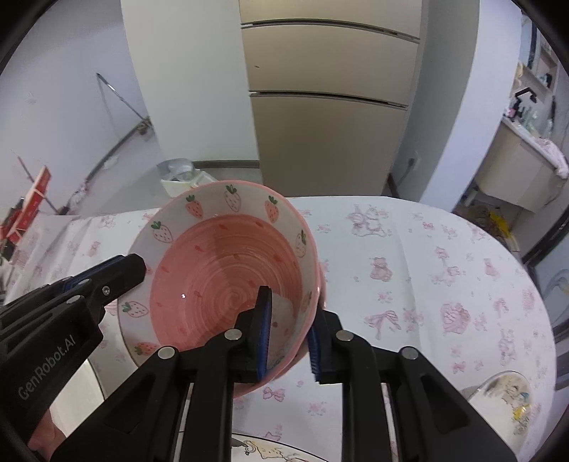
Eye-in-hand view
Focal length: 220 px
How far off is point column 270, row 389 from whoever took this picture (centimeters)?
Around 15.2 cm.

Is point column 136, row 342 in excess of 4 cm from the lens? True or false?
true

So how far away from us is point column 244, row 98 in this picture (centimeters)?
The depth is 109.6 cm.

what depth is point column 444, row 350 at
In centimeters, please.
Estimated at 15.5 cm.

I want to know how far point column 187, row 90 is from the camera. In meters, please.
It's roughly 1.043 m from the lens.

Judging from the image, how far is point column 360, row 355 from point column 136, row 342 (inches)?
About 4.7 in.

